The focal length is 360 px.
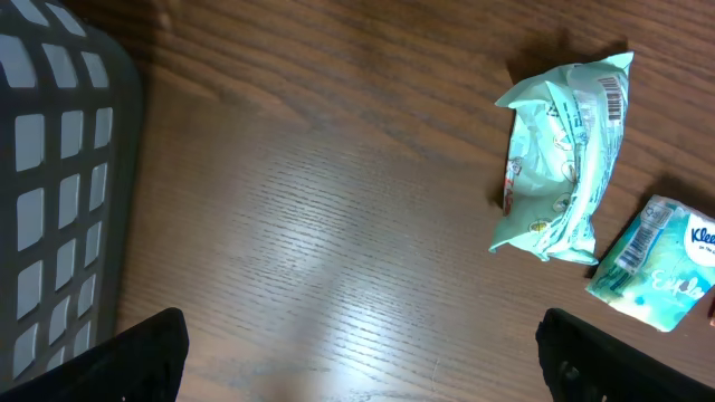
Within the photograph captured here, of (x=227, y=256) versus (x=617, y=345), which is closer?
(x=617, y=345)

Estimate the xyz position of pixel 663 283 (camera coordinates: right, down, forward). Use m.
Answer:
(0.180, 0.048, 0.213)

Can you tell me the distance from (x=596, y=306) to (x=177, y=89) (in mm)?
324

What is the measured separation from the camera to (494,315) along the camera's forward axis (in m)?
0.266

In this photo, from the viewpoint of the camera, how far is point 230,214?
25.6 centimetres

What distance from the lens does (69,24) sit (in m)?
0.175

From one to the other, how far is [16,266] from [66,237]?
0.030 metres

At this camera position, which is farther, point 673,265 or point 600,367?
point 673,265

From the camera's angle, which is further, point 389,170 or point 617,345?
point 389,170

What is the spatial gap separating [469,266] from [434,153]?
85 millimetres

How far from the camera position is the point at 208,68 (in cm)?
22.7

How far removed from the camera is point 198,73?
0.229 m

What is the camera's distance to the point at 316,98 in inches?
9.00

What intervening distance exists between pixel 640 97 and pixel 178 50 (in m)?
0.285

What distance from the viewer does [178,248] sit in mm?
267

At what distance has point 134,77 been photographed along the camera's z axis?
22.3 cm

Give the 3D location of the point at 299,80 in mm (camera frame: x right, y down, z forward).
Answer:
(-38, -75, 226)

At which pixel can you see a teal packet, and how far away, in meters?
(563, 156), 0.192 meters
